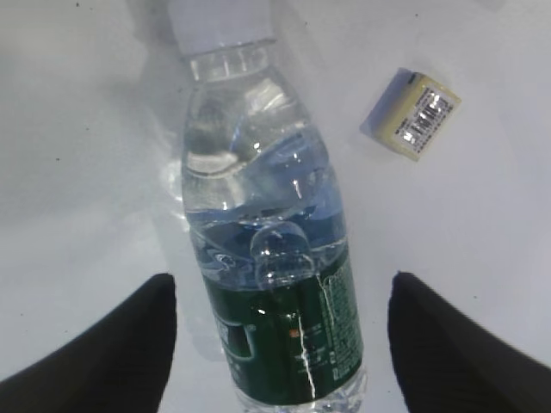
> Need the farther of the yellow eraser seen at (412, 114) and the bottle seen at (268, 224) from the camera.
The yellow eraser.
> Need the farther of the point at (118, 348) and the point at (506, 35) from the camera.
The point at (506, 35).
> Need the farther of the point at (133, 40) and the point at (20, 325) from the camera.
The point at (20, 325).
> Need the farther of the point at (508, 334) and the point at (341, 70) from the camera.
The point at (508, 334).
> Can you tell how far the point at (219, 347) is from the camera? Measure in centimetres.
Roughly 22.2 centimetres.
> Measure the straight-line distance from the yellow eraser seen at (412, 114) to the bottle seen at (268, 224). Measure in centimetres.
Roughly 8.2 centimetres.
